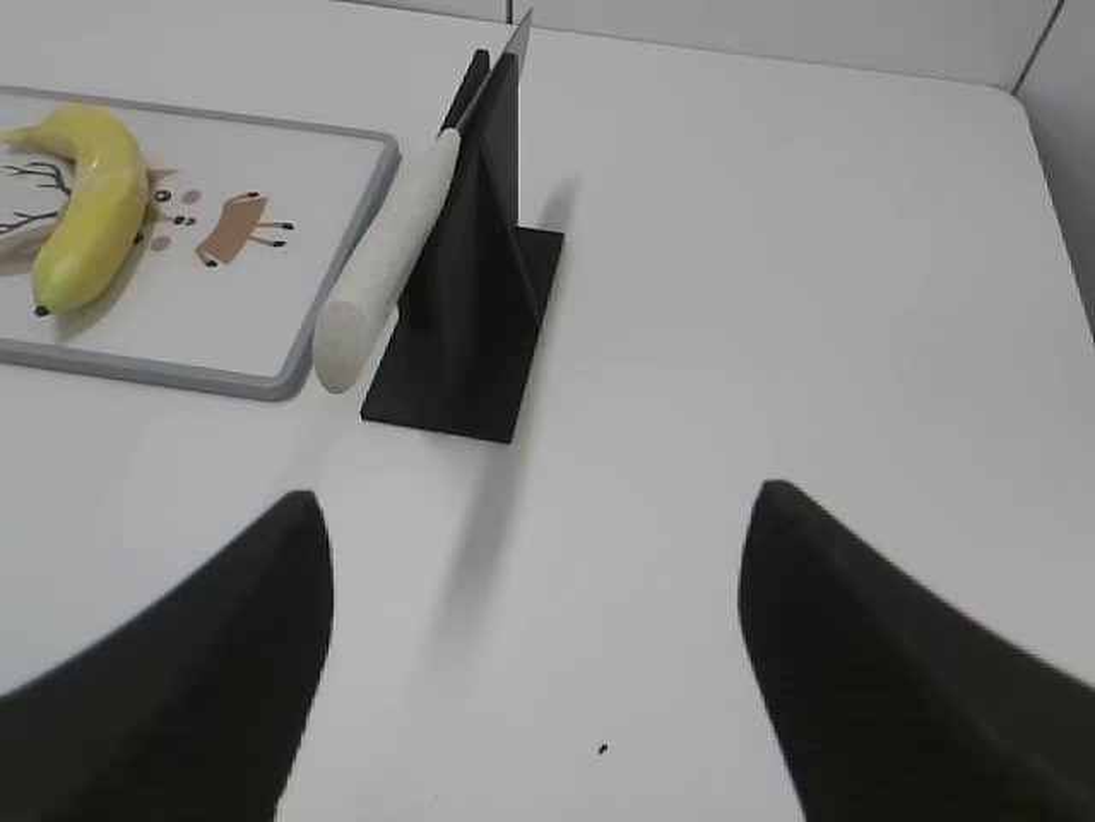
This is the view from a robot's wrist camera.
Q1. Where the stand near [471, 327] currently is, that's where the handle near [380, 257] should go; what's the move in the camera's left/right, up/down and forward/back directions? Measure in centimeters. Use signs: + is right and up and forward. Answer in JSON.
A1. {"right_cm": 1.8, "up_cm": -1.6, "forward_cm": 13.2}

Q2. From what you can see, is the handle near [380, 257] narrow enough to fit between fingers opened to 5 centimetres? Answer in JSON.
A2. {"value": true}

